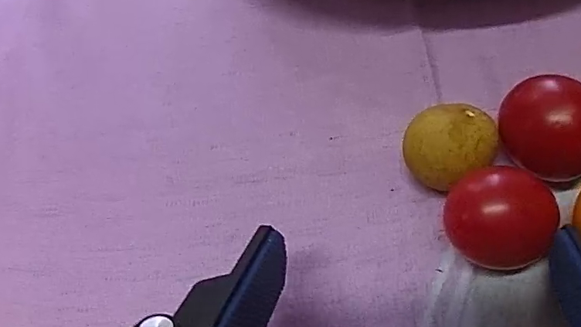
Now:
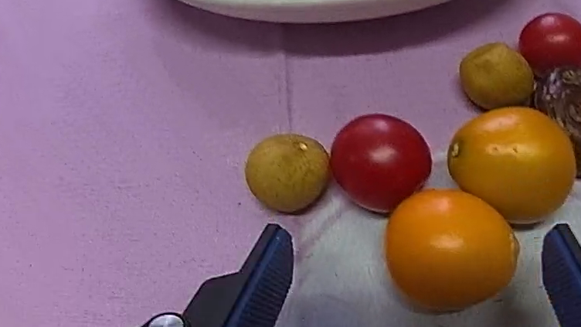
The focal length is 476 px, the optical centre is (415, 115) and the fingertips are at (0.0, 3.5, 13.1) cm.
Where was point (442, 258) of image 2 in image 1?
out of view
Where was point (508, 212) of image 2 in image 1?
out of view
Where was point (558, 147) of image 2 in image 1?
out of view
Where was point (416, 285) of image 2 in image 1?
out of view
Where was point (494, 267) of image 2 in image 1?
out of view
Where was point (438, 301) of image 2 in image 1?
out of view
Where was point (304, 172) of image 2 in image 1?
[476, 141]
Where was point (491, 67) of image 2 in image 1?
out of view
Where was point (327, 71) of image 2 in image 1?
[470, 43]
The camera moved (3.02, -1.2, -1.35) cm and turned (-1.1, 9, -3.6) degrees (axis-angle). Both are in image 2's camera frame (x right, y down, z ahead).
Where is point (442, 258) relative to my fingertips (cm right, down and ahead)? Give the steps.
Match in image 1: out of view, so can't triangulate
Depth ≈ 12.1 cm
Right of the camera ≈ 0.7 cm
Down from the camera ≈ 3.8 cm
Offset = (right, down, depth) - fingertips = (0.7, 3.8, 12.1) - (0.0, 3.5, 13.1) = (0.7, 0.3, -1.0) cm
Between the fingers? yes
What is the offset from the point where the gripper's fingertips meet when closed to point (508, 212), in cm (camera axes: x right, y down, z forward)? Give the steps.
Match in image 1: out of view, so can't triangulate
Depth ≈ 13.9 cm
Right of the camera = (x - centre x) · depth / focal length = (508 - 415) · 13.9 / 476 = 2.7 cm
Down from the camera = (y - centre y) · depth / focal length = (212 - 115) · 13.9 / 476 = 2.8 cm
Offset = (right, down, depth) - fingertips = (2.7, 2.8, 13.9) - (0.0, 3.5, 13.1) = (2.7, -0.7, 0.8) cm
Between the fingers? maybe
